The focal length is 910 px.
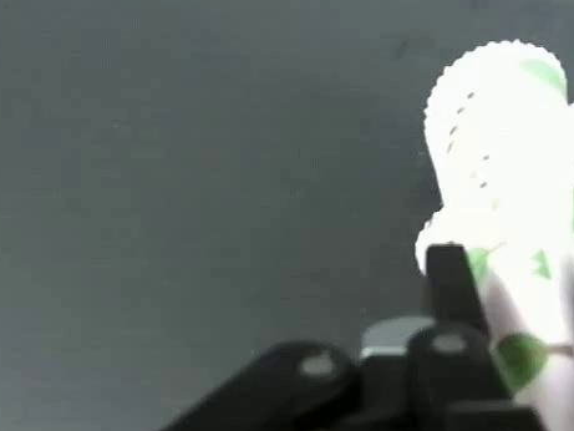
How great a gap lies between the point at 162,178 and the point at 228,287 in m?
0.058

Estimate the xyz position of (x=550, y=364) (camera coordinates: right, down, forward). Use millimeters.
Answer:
(45, 25, 151)

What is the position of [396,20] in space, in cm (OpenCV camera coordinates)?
(4.5, -8.0, 37.1)

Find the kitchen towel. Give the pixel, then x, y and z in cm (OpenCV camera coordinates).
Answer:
(509, 178), at (4.5, -0.7, 18.0)

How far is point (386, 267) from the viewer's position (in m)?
0.403

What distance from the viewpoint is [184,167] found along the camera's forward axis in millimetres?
416

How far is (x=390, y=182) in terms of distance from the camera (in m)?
0.392

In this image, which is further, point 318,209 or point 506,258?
point 318,209

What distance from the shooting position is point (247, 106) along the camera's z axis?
0.400 m

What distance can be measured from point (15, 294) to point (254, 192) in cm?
13.7

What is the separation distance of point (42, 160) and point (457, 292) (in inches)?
12.69

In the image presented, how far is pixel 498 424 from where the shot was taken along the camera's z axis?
10.0 cm

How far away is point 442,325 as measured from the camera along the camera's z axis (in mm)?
130

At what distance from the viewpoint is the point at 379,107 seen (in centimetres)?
38.3

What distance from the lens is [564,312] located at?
0.159 m

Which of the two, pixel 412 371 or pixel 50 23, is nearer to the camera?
pixel 412 371

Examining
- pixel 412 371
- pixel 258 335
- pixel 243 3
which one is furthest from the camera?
pixel 258 335

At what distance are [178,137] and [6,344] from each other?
0.478 ft
